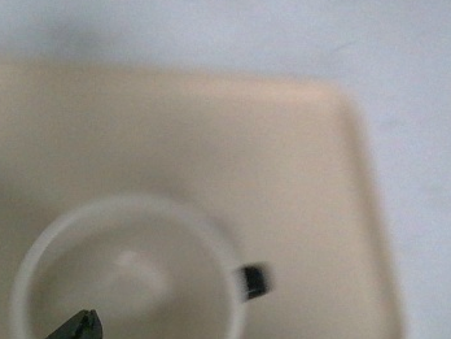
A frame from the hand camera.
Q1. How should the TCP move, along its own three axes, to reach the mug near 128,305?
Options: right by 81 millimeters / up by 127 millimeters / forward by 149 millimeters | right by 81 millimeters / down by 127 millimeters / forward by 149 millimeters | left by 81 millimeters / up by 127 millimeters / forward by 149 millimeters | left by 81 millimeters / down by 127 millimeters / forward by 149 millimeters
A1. left by 81 millimeters / down by 127 millimeters / forward by 149 millimeters

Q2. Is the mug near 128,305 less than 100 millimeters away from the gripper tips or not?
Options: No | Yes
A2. No

